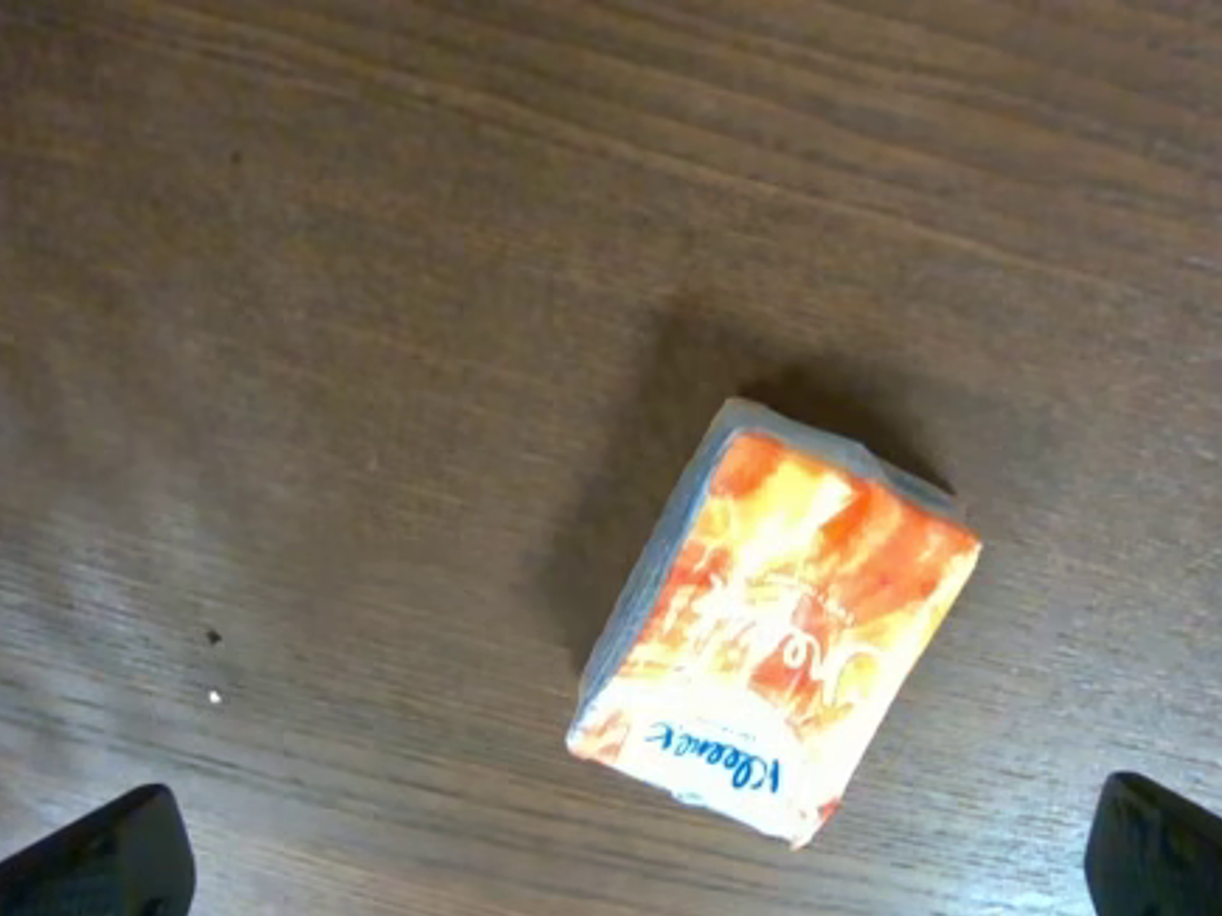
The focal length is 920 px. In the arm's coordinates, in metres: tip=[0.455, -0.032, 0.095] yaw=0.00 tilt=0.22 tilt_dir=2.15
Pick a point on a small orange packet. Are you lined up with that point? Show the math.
Small orange packet: pixel (802, 571)
Spot straight below the gripper: (690, 579)
Gap right in the image ≈ 0.020 m
Gap up in the image ≈ 0.002 m
Image right, in the arm's axes = (cos(yaw), sin(yaw)) = (cos(0.00), sin(0.00)) = (1.000, 0.000)
Image up, in the arm's axes = (-sin(yaw), cos(yaw)) = (0.000, 1.000)
Move = gap right × image right + gap up × image up = 0.020 × (1.000, 0.000) + 0.002 × (0.000, 1.000) = (0.020, 0.002) m
Target = tip + move = (0.455, -0.032) + (0.020, 0.002) = (0.475, -0.030) m
Distance to move = √(0.020² + 0.002²) = 0.02010 m
Lined up (within 0.02 m)? 0.02010 ≥ 0.02, so no
